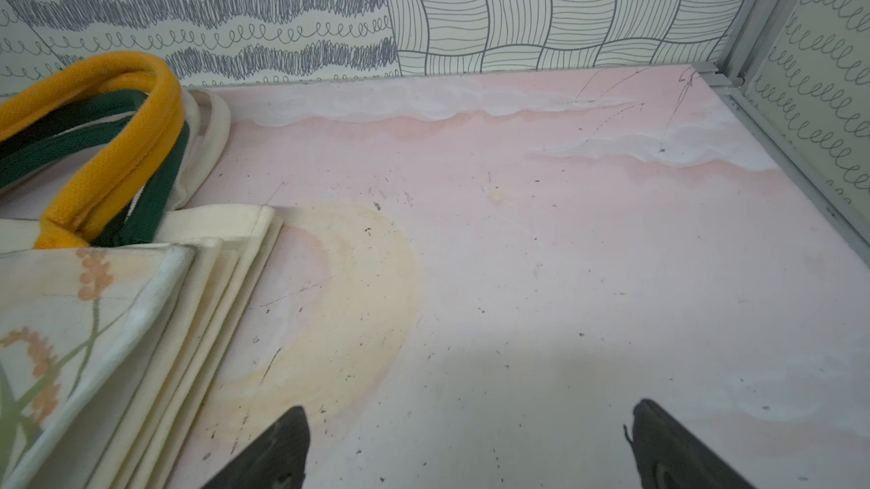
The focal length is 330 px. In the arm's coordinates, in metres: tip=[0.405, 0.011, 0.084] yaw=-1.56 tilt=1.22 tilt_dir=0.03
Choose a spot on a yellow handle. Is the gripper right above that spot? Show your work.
Yellow handle: at (99, 190)
Where the gripper would land: (474, 472)
Gap right in the image ≈ -0.225 m
Gap up in the image ≈ 0.122 m
Image right, in the arm's axes = (cos(yaw), sin(yaw)) = (cos(-1.56), sin(-1.56)) = (0.011, -1.000)
Image up, in the arm's axes = (-sin(yaw), cos(yaw)) = (1.000, 0.011)
Move = gap right × image right + gap up × image up = -0.225 × (0.011, -1.000) + 0.122 × (1.000, 0.011) = (0.120, 0.226) m
Target = tip + move = (0.405, 0.011) + (0.120, 0.226) = (0.525, 0.237) m
Length of the move = √(0.120² + 0.226²) = 0.256 m
Lined up (within 0.02 m)? 0.256 ≥ 0.02, so no
